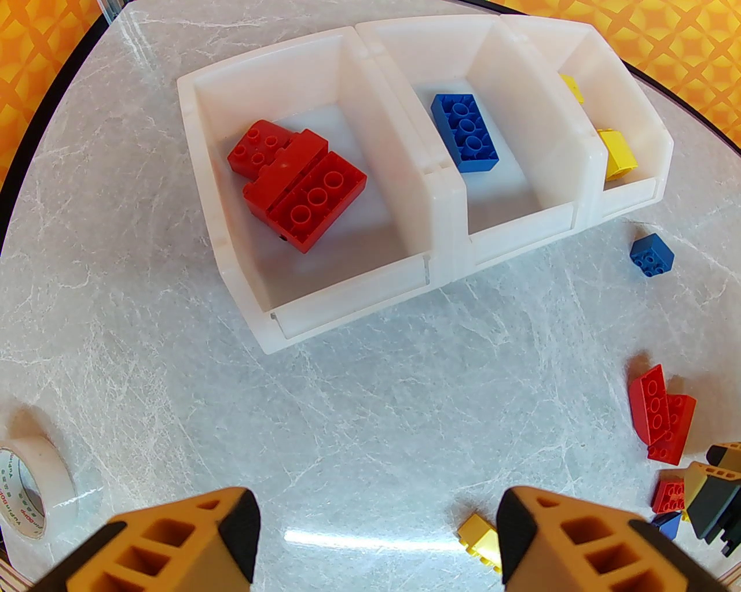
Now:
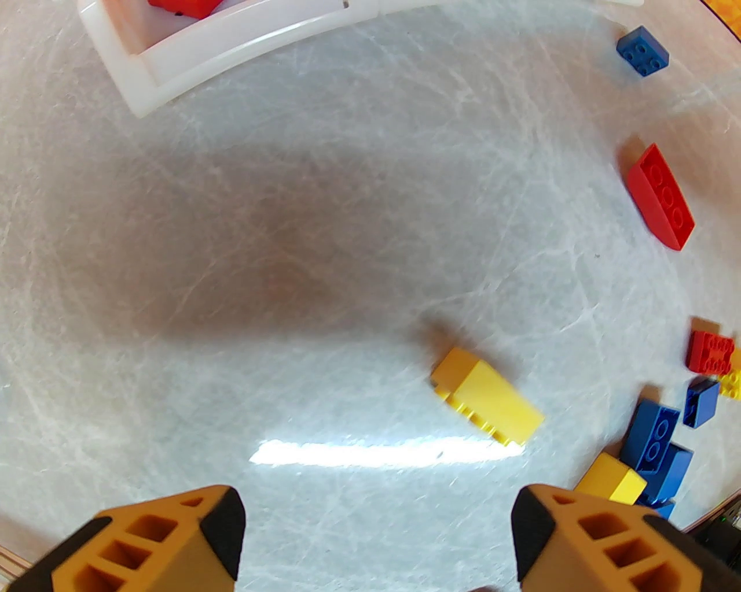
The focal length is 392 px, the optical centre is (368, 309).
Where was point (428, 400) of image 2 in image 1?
[454, 546]
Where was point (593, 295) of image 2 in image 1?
[575, 473]
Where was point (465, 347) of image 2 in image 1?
[481, 513]
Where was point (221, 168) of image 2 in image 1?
[327, 393]
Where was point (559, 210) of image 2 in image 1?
[558, 418]
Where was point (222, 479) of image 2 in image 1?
[308, 587]
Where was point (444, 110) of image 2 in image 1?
[486, 353]
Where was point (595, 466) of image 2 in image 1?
hidden
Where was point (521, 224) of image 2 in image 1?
[529, 432]
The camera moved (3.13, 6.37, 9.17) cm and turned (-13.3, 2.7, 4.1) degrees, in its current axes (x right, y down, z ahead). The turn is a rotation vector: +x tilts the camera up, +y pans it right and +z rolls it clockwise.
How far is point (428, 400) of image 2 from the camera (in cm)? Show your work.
Same point in image 1: (454, 546)
Lens distortion: too large to triangulate
Depth by eye ~ 18.6 cm
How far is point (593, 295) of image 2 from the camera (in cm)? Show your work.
Same point in image 1: (575, 473)
Lens distortion: too large to triangulate
Depth by eye ~ 19.6 cm
